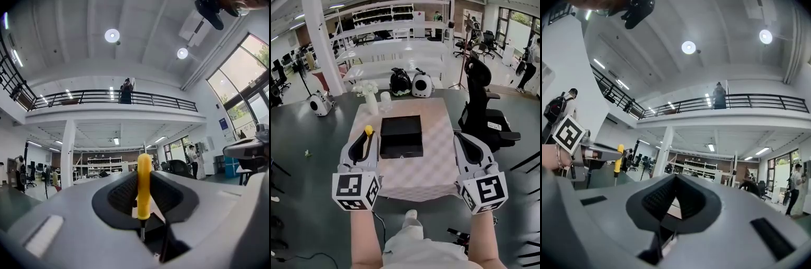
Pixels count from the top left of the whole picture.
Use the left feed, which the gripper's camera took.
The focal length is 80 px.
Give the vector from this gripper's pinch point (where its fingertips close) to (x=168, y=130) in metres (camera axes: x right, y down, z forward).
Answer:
(1.970, -0.252, 4.281)

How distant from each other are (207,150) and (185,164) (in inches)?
142.21

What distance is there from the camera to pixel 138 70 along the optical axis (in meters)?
3.57

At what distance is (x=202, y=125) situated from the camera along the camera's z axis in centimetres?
333.7

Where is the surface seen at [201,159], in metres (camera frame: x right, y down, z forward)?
(3.289, 1.282, 3.031)

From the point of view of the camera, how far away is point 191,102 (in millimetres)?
3541

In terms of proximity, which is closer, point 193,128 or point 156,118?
point 156,118

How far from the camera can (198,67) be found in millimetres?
2628

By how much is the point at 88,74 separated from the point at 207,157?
269.84 inches

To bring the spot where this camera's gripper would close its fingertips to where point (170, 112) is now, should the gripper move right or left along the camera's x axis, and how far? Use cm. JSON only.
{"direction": "right", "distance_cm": 130.0}

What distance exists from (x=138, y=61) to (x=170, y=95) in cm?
294.5

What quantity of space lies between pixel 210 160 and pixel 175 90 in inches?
164.11

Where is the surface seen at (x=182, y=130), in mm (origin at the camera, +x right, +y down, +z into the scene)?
(3048, -250, 4538)

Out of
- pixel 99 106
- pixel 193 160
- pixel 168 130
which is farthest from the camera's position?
pixel 168 130

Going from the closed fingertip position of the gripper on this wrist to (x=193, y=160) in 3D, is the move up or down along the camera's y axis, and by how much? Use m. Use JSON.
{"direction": "down", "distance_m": 1.186}

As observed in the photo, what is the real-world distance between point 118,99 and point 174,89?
11.165 ft

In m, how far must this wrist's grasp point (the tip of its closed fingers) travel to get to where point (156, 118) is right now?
2.57

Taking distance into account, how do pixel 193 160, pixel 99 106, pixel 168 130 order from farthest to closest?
pixel 168 130 > pixel 193 160 > pixel 99 106

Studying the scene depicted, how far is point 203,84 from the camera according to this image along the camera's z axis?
2.97m

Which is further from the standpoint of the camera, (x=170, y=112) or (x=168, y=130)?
(x=168, y=130)

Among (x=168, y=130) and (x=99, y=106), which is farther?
(x=168, y=130)

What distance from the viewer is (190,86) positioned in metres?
3.79

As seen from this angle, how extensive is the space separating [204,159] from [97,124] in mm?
4986

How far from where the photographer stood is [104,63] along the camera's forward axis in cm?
332.3

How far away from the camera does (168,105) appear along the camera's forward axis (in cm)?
324.0

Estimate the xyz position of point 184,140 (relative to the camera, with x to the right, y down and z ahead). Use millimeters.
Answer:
(3444, 476, 4863)

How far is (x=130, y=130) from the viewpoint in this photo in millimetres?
3660
